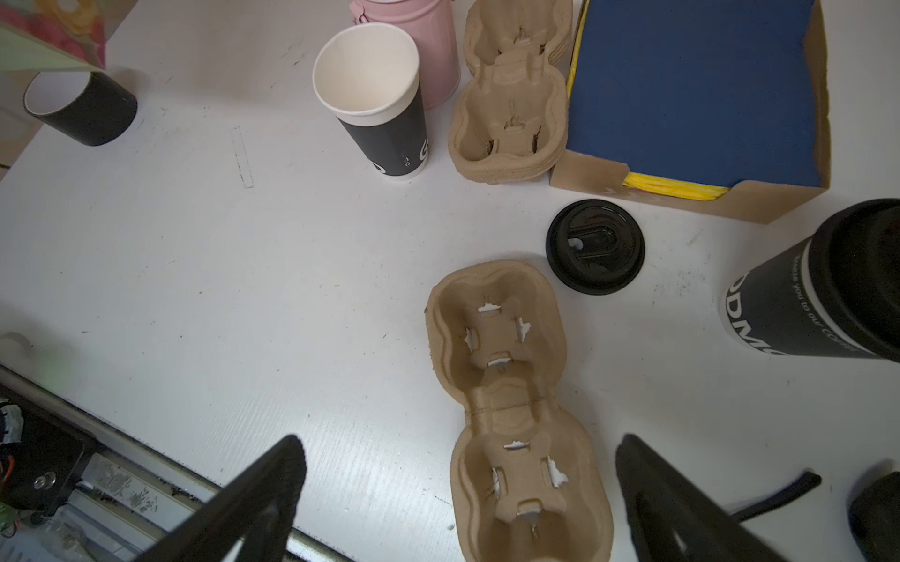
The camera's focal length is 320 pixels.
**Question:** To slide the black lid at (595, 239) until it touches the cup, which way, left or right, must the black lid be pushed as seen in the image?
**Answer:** left

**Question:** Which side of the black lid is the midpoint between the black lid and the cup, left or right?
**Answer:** left

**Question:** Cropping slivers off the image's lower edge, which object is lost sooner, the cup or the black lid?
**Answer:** the black lid

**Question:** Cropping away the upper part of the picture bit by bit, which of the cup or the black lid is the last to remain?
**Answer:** the black lid

